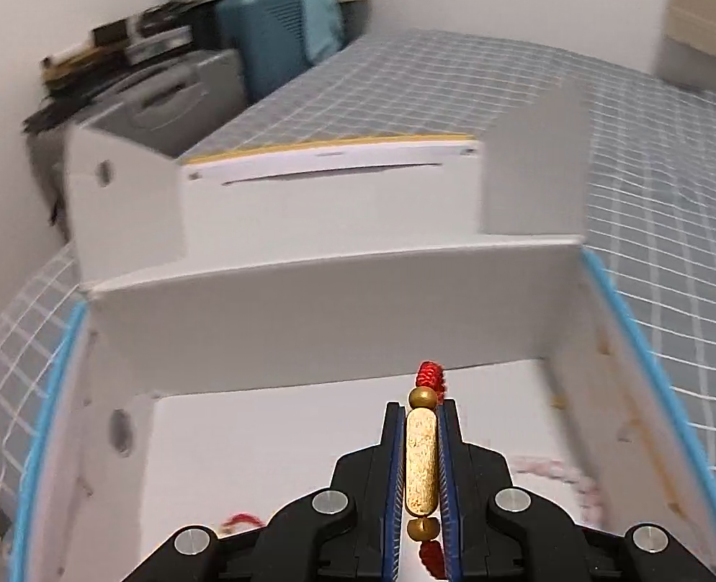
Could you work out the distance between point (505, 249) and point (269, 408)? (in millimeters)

Just about 204 millimeters.

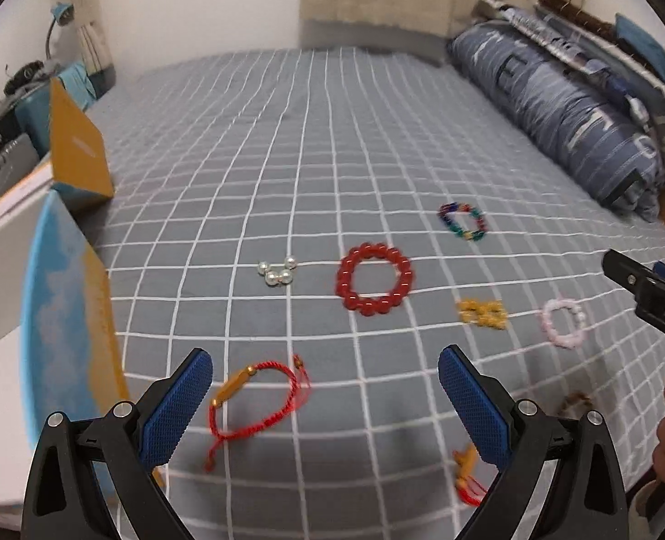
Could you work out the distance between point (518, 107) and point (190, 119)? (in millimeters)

Just about 863 millimeters.

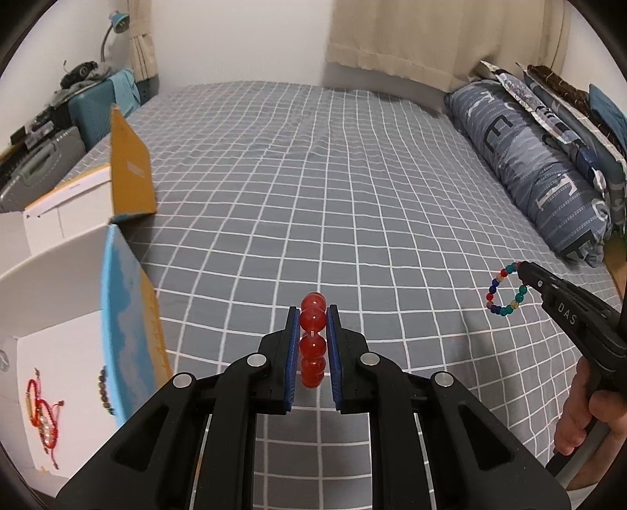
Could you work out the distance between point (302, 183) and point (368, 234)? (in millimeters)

Just about 170 millimeters.

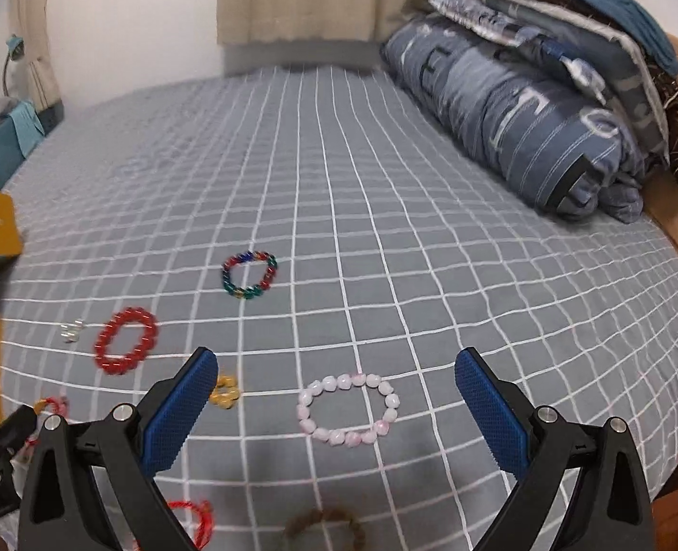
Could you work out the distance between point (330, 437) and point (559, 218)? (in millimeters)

Just about 495 millimeters.

